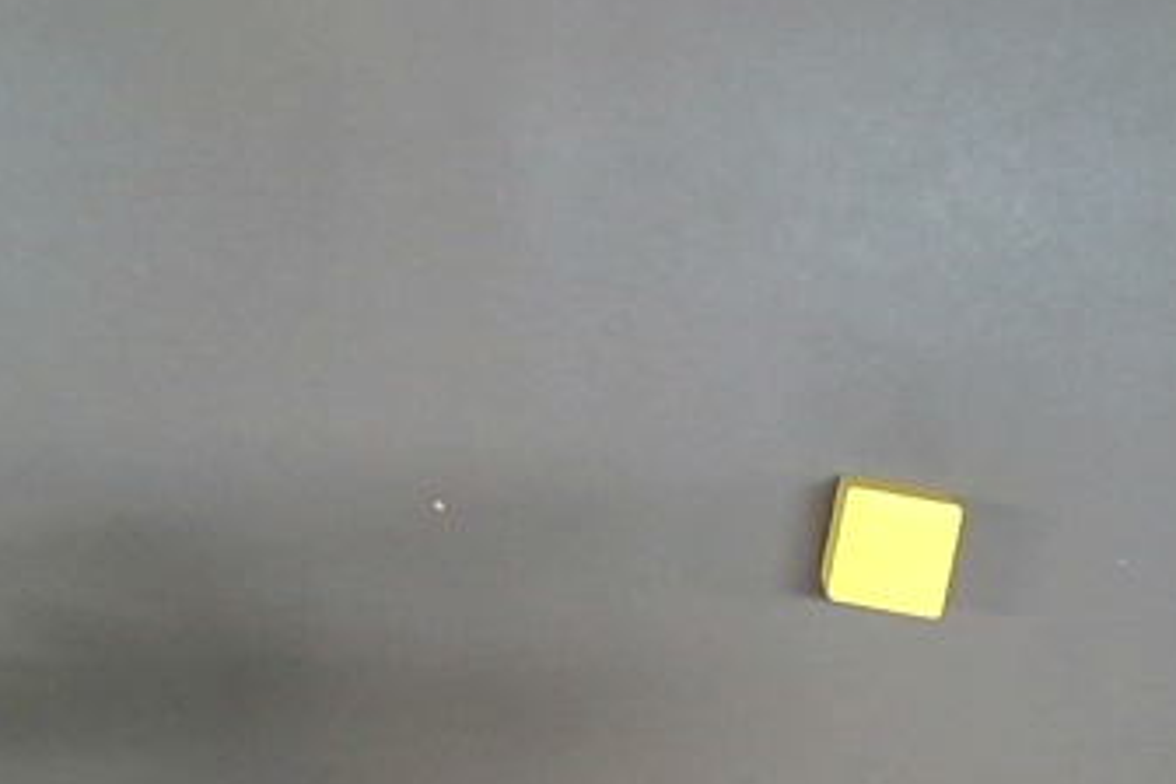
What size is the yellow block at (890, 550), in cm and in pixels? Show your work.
True size ≈ 5.3 cm
Opposite edges: (878, 611), (903, 487)
Size in the image = √((903 - 878)² + (611 - 487)²) = 126 px
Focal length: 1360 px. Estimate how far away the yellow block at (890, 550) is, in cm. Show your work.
Depth = focal length · true size / size in the image = 1360 · 5.3 / 126 = 57.2 cm
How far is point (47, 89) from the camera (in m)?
0.60
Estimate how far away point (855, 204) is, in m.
0.60
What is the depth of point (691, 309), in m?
0.61
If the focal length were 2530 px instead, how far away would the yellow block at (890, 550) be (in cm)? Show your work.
Depth = focal length · true size / size in the image = 2530 · 5.3 / 126 = 106.4 cm
